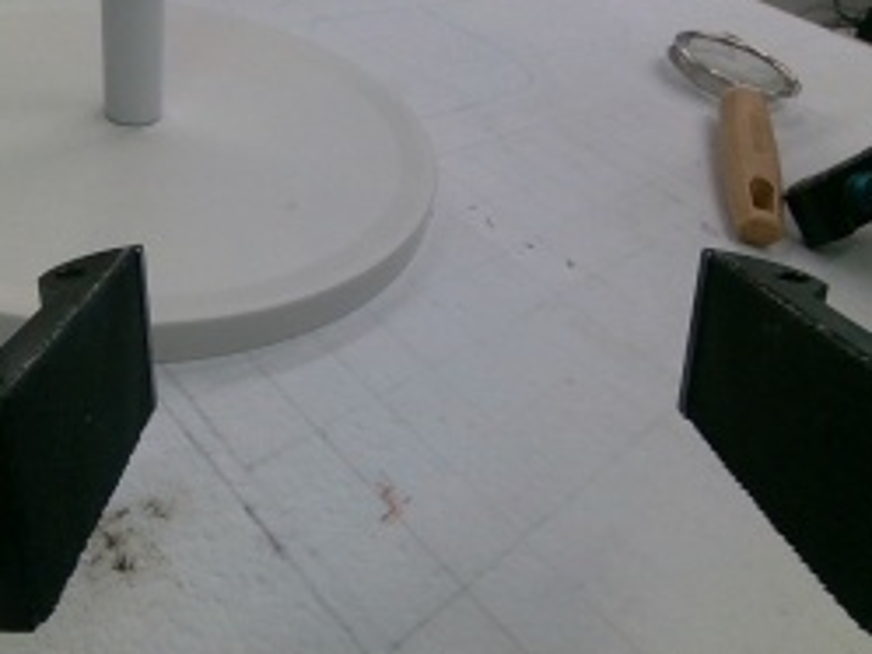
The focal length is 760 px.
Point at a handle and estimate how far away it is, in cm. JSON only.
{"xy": [747, 134], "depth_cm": 34.5}
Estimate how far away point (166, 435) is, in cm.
17.3
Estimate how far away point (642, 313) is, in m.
0.247
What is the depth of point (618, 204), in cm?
30.5
